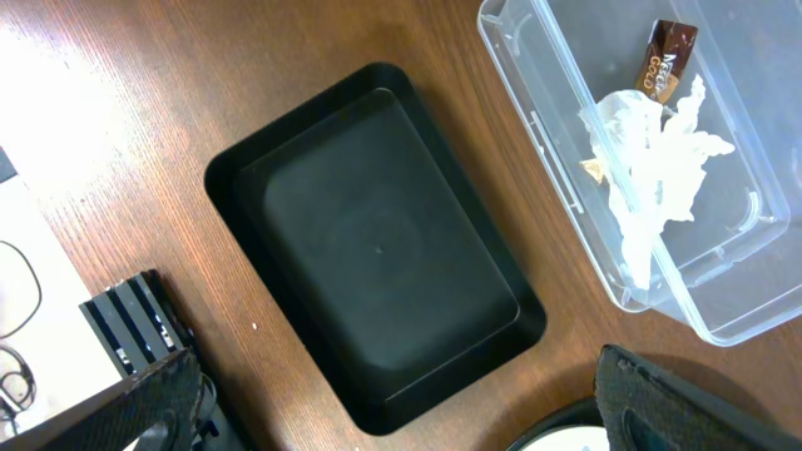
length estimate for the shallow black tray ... 27.8 cm
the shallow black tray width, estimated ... 19.6 cm
